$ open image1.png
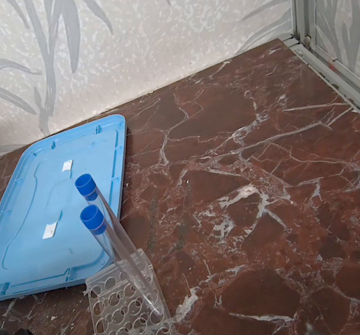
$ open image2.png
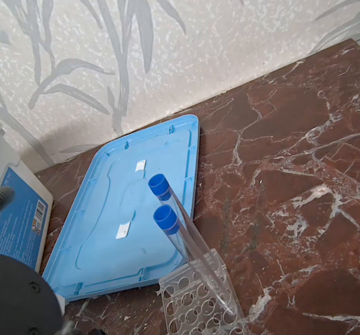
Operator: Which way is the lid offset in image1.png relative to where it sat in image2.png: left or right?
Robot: left
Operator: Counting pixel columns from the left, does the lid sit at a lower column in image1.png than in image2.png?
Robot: yes
